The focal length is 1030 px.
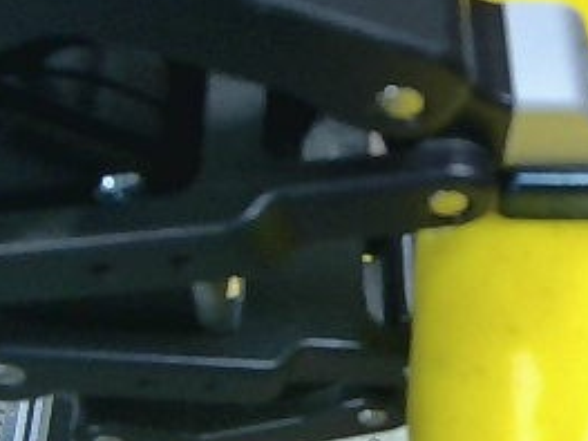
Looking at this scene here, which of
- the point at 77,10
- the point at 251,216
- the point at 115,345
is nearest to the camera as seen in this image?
the point at 77,10

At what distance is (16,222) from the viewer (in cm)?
13.1

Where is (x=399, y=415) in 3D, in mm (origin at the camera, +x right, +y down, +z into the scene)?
(18, 33, 178)

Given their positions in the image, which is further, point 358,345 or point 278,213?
point 358,345

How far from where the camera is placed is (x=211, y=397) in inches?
6.46

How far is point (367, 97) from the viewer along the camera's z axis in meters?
0.11

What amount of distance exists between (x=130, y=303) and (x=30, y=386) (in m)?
0.02

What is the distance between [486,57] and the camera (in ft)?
0.38

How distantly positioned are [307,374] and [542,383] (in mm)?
46

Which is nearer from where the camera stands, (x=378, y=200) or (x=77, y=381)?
(x=378, y=200)

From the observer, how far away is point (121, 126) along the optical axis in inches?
4.87

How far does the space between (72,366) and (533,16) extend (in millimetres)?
84

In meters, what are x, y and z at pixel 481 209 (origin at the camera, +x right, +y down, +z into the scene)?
(0.023, -0.001, 0.124)

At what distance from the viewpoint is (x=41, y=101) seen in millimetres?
121

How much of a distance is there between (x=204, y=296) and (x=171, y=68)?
3.9 centimetres

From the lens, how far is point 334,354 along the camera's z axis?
0.16 metres

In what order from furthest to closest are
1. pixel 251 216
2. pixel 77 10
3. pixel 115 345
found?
1. pixel 115 345
2. pixel 251 216
3. pixel 77 10

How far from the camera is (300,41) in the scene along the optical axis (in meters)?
0.10

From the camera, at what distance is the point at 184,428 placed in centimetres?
18.1

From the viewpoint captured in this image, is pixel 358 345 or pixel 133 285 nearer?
pixel 133 285

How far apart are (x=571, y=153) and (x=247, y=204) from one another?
1.55 inches

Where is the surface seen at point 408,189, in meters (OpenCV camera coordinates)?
(0.013, -0.004, 0.122)
